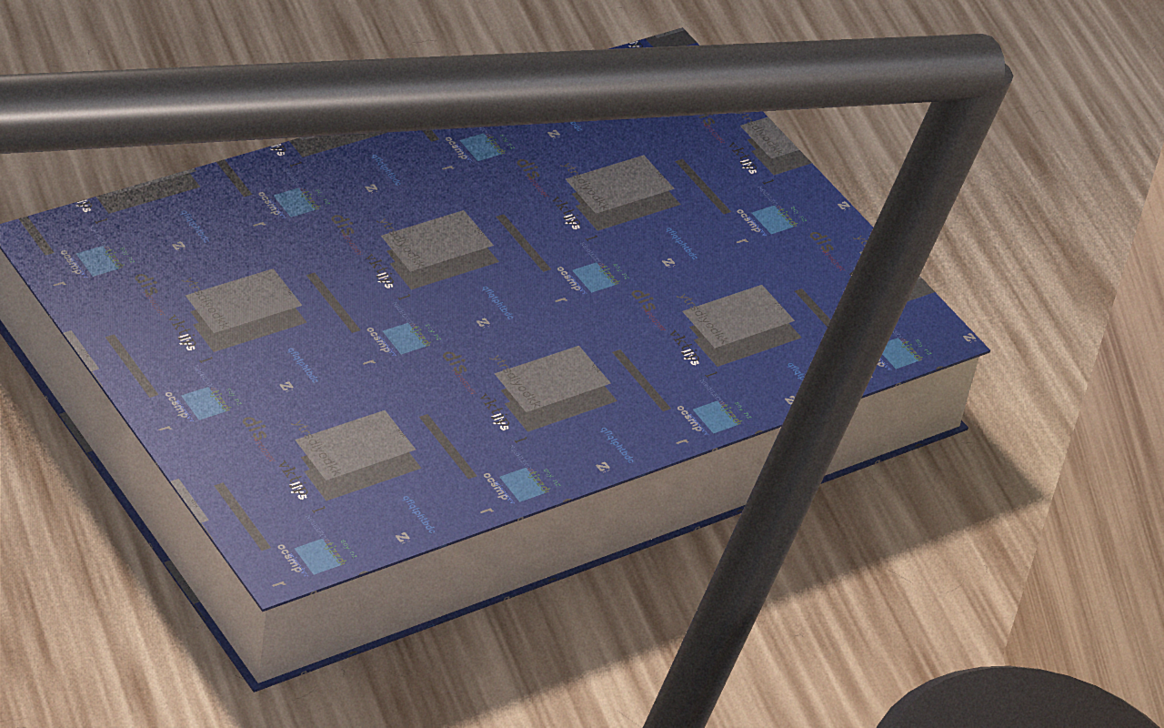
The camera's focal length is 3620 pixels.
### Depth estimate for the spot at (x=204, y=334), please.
The spot at (x=204, y=334) sits about 37 inches away.

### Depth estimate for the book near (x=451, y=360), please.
The book near (x=451, y=360) sits about 37 inches away.

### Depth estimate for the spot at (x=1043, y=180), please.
The spot at (x=1043, y=180) sits about 43 inches away.

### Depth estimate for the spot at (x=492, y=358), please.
The spot at (x=492, y=358) sits about 37 inches away.

